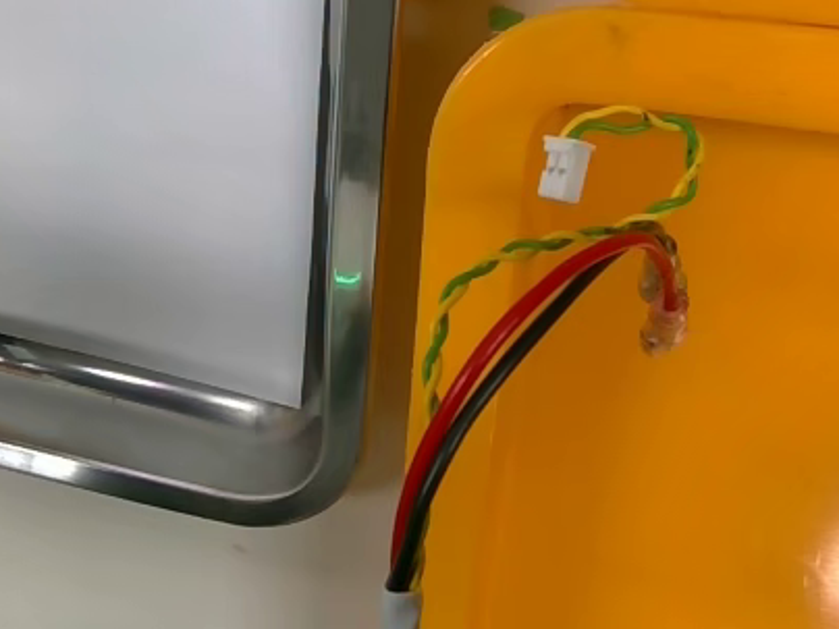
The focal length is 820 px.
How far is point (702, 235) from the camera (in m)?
0.199
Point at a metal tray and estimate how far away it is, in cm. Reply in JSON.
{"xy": [1, 399], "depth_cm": 25.0}
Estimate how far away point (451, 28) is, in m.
0.197
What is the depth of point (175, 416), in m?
0.246
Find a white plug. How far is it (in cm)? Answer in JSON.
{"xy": [565, 173], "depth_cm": 13.5}
